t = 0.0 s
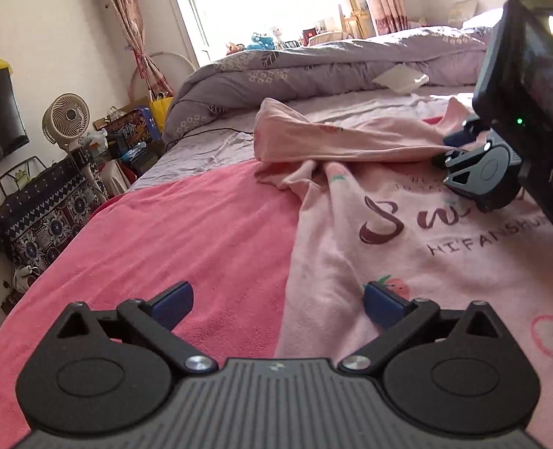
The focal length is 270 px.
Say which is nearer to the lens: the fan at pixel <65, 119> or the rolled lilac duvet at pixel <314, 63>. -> That's the rolled lilac duvet.
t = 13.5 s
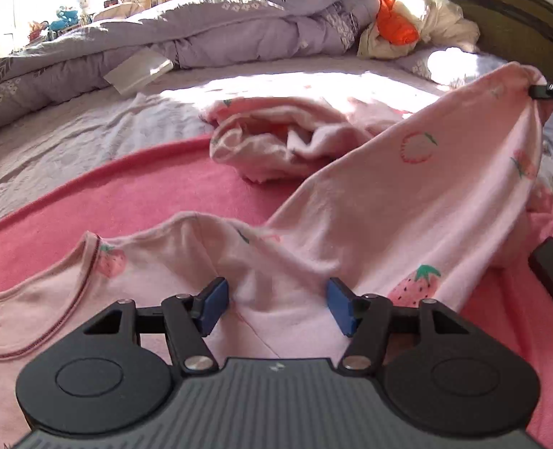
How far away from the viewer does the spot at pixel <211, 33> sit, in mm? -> 583 mm from the camera.
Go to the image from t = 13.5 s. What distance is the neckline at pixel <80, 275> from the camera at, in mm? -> 152 mm, roughly.
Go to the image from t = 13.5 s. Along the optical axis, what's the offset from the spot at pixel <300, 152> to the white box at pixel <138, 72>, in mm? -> by 254 mm
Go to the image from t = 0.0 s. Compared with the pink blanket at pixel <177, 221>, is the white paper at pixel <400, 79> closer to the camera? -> No
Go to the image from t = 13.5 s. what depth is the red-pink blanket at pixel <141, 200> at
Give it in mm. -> It's roughly 228 mm from the lens.
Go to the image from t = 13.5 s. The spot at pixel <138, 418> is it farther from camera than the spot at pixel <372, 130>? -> No
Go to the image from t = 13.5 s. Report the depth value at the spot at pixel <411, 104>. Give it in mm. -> Approximately 467 mm.
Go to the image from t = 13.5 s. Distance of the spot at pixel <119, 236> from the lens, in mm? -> Close to 194 mm.
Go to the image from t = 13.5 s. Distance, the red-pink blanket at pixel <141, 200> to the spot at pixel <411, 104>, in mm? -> Estimated: 523 mm.
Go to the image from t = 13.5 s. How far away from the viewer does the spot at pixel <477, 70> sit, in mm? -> It's about 503 mm away.
